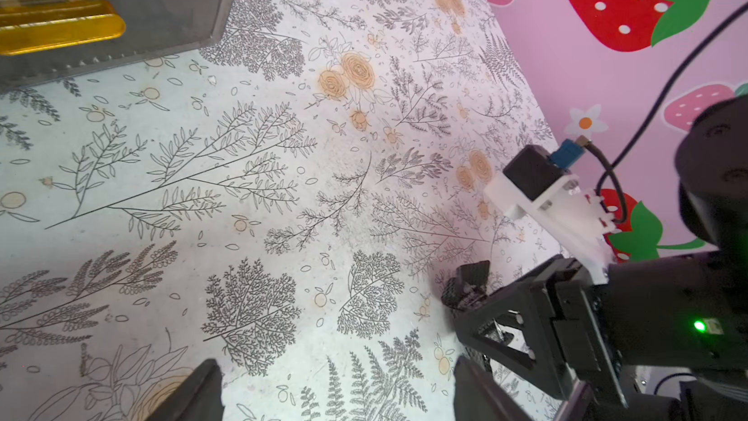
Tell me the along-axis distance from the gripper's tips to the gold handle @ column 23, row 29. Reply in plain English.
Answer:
Projected onto the approach axis, the distance from the fingertips to the gold handle comes to 0.089 m.
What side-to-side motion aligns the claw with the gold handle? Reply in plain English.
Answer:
Relative to the jaws, the side-to-side position of the gold handle is 0.141 m left.
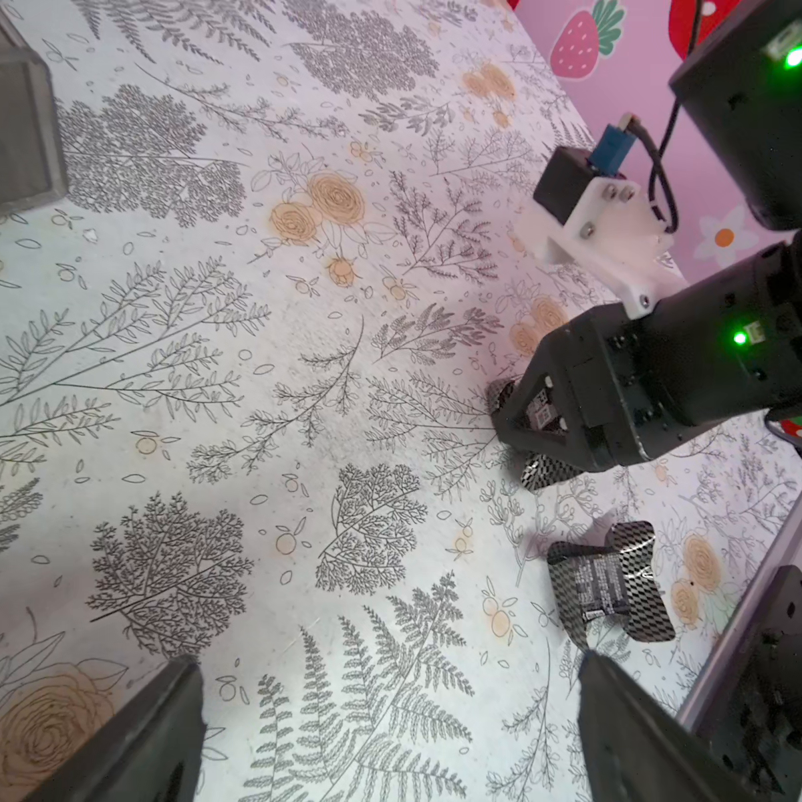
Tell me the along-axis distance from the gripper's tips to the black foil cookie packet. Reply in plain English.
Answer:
Projected onto the approach axis, the distance from the fingertips to the black foil cookie packet comes to 0.131 m.
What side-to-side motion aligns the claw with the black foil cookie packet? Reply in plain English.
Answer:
Relative to the jaws, the side-to-side position of the black foil cookie packet is 0.120 m right.
